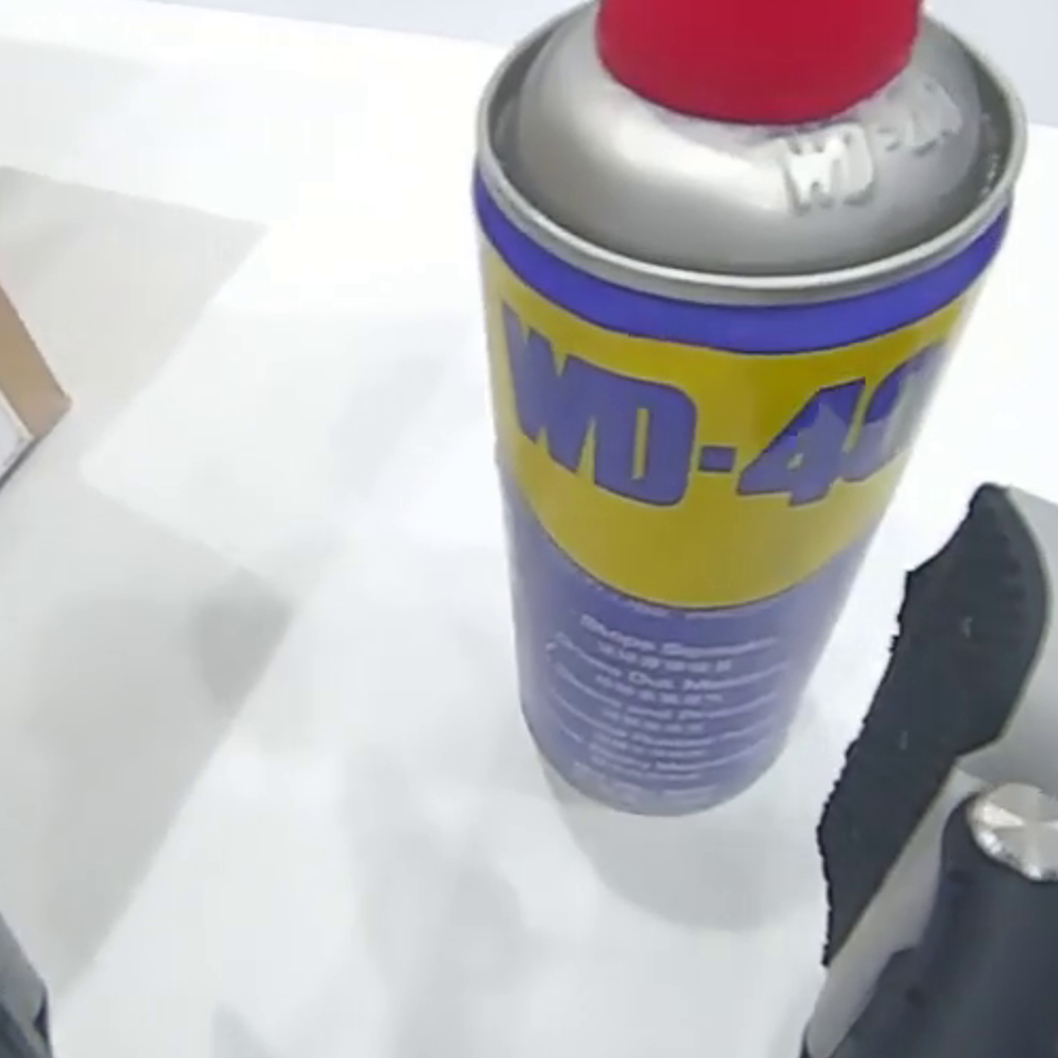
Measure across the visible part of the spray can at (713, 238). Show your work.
Real size ≈ 6.1 cm
Edge pixels: (475, 146), (960, 334)
Size in pixels = sqrt((960 - 475)^2 + (334 - 146)^2) = 520 px
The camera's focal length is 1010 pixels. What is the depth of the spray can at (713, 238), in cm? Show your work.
Depth = focal length * real size / size in pixels = 1010 * 6.1 / 520 = 11.8 cm
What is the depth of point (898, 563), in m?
0.251
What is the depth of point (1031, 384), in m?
0.277
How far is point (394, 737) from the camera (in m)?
0.246
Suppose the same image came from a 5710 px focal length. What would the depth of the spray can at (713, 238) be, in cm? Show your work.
Depth = focal length * real size / size in pixels = 5710 * 6.1 / 520 = 67.0 cm
